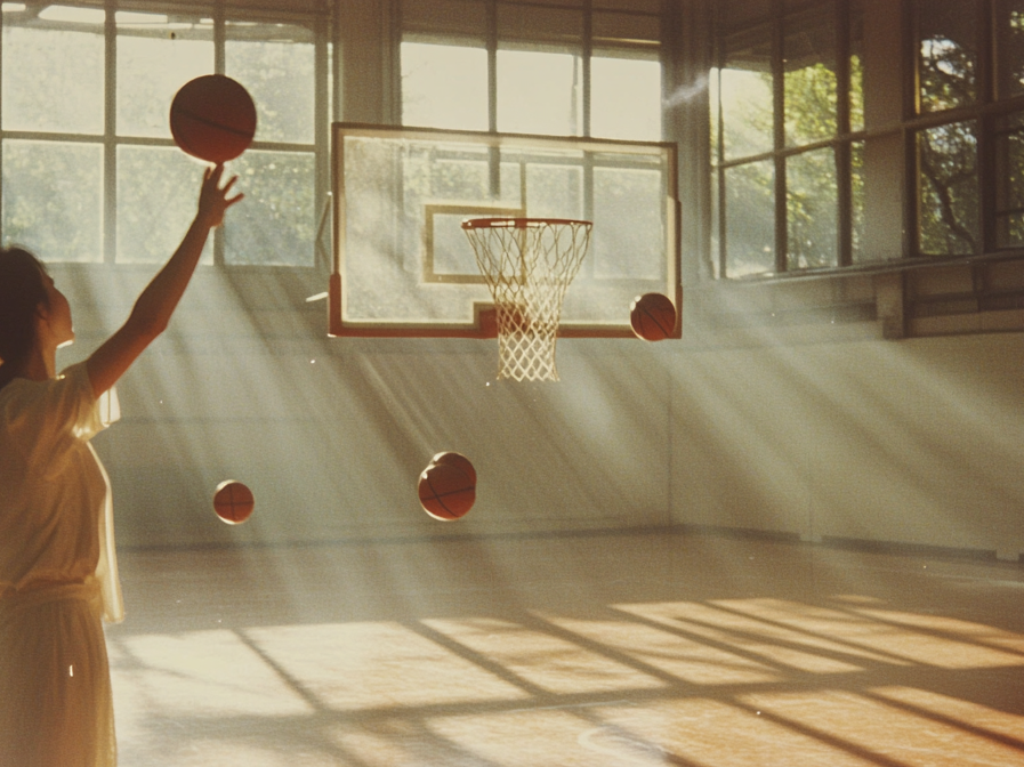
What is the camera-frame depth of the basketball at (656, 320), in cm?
867.2
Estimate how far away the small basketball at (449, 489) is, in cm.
575.0
